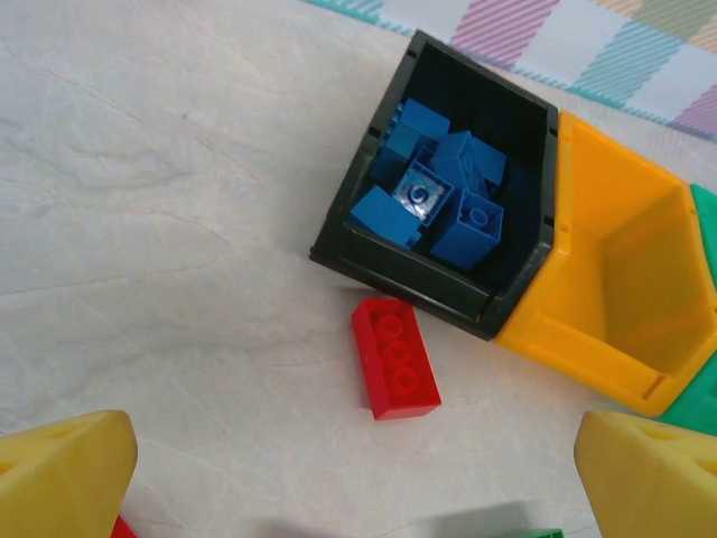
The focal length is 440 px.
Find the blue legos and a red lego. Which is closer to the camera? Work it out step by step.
Blue legos: at (431, 197), depth ≈ 29.2 cm
Red lego: at (393, 358), depth ≈ 23.7 cm
Comparison: 23.7 < 29.2
Closer to the camera: red lego
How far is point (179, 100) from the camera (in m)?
0.307
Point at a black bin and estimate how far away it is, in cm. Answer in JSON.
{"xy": [402, 279], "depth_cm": 25.1}
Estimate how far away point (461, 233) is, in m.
0.282
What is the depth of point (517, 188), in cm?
30.8
